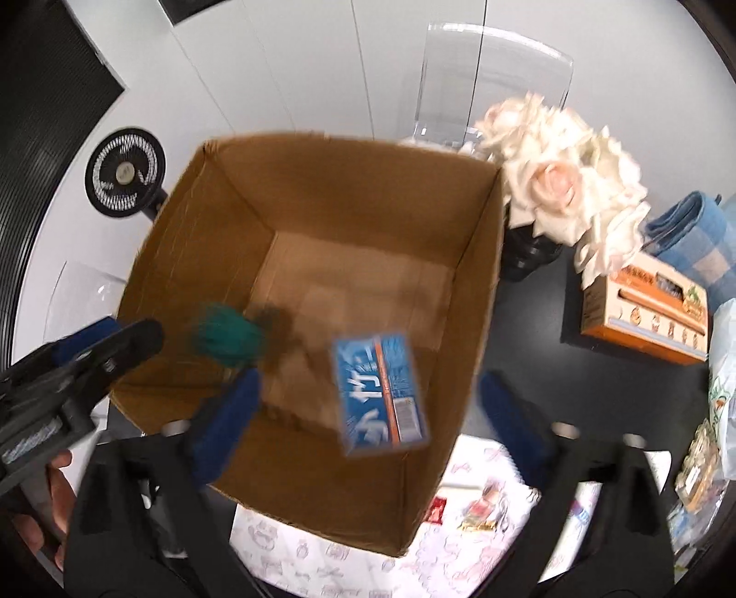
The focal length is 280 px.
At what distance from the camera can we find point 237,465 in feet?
0.583

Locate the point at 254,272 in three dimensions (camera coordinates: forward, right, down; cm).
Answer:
(38.9, -16.7, -2.9)

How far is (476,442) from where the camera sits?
30.8 cm

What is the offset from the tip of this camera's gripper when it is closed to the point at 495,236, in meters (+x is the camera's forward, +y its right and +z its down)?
(0.034, 0.078, -0.072)

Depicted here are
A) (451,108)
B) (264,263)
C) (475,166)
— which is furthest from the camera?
(451,108)

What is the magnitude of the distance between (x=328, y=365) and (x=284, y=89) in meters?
1.206

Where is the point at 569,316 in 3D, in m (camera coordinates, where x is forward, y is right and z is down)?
(0.336, 0.290, 0.035)

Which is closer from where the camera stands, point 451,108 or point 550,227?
point 550,227

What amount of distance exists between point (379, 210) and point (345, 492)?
26.3 cm

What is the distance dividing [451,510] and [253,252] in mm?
450

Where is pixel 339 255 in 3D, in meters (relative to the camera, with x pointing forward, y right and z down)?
(0.385, -0.041, -0.050)

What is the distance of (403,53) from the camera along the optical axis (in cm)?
70.5

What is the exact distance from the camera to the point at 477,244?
225 mm

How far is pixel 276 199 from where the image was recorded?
0.309m

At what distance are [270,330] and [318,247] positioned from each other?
134 millimetres

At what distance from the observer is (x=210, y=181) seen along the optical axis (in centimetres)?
25.6

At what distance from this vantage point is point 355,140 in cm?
18.9

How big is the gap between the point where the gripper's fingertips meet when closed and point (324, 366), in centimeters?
23.1

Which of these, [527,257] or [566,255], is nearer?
[527,257]

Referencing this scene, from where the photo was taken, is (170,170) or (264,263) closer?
(264,263)

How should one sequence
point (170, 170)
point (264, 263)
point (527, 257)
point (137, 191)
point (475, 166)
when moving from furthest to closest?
1. point (170, 170)
2. point (137, 191)
3. point (264, 263)
4. point (527, 257)
5. point (475, 166)

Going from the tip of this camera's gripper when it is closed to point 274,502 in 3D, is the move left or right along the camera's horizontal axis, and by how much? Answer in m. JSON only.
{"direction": "left", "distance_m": 0.064}

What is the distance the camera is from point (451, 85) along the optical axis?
2.560 feet

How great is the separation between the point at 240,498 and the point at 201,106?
1622 mm

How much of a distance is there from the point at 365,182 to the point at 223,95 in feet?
4.508

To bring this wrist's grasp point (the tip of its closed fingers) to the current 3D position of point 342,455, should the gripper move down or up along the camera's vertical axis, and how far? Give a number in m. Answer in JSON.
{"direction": "down", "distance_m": 0.145}

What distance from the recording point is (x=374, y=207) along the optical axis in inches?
10.78
